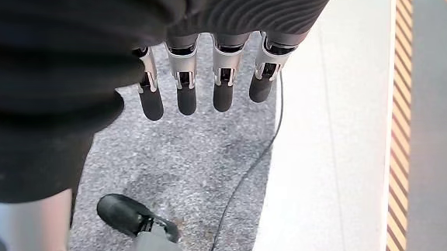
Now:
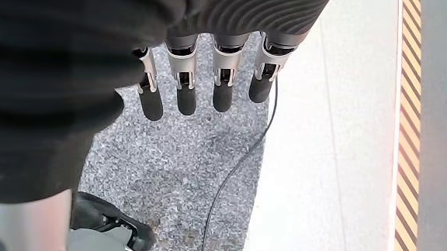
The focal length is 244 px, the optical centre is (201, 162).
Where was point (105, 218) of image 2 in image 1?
[139, 216]
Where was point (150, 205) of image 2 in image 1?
[175, 205]
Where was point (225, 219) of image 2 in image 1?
[239, 216]
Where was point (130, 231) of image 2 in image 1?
[162, 227]
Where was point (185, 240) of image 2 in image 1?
[205, 235]
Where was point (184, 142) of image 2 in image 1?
[203, 149]
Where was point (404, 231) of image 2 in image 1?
[395, 225]
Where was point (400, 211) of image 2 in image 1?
[392, 207]
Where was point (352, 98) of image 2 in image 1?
[349, 107]
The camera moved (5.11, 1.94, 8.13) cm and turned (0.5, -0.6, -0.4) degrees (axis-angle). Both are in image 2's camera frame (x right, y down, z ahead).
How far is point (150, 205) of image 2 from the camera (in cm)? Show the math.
In image 1: (175, 205)
Lens distortion: small
Corrected for the turn = (175, 205) rotated by (-0.5, 0.6, 0.4) degrees = (177, 207)
Disparity in x = 177 - 150 = 27 px
Pixels from centre = 177 - 201 = -24 px
Depth = (focal length * move right - pixels from centre * move ahead) / disparity = (244 * 5.11 - (-24) * 8.13) / 27 = (1246.84 - (-195.12)) / 27 = 1441.96 / 27 = 53.4 cm
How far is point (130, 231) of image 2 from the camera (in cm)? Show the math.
In image 1: (162, 227)
Lens distortion: small
Corrected for the turn = (162, 227) rotated by (-0.5, 0.6, 0.4) degrees = (164, 229)
Disparity in x = 164 - 130 = 34 px
Pixels from centre = 164 - 201 = -37 px
Depth = (focal length * move right - pixels from centre * move ahead) / disparity = (244 * 5.11 - (-37) * 8.13) / 34 = (1246.84 - (-300.81)) / 34 = 1547.65 / 34 = 45.5 cm
